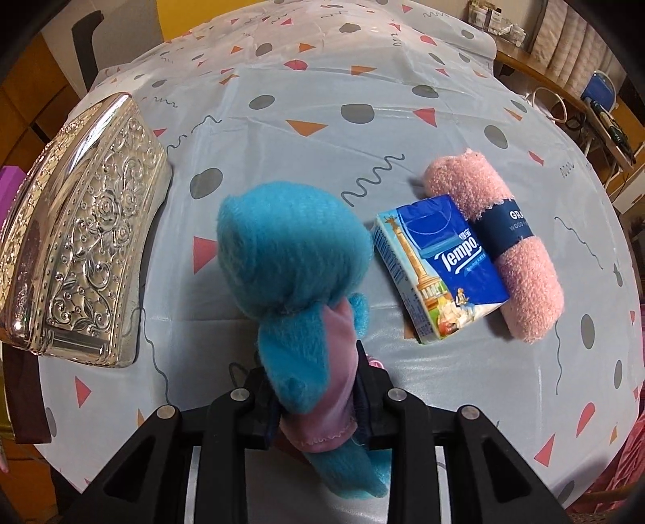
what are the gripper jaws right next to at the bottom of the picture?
the blue plush toy
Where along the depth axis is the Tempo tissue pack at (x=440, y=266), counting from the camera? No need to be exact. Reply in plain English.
From the look of it, the Tempo tissue pack at (x=440, y=266) is 11 cm from the camera.
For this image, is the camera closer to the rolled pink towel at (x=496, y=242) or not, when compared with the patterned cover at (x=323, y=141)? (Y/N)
Y.
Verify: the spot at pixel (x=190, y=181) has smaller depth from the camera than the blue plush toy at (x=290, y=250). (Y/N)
N.
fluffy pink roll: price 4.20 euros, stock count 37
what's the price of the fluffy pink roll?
the fluffy pink roll costs 4.20 euros.
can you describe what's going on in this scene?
a round table with a pale cloth covered in triangles, dots and squiggles holds a few items, including an ornate metallic box, a fuzzy toy, a pack of tissues and a fluffy pink roll. a black gripper reaches in from the bottom edge, close to the toy. there's some furniture and clutter around the table.
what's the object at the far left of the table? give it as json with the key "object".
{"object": "ornate metallic box"}
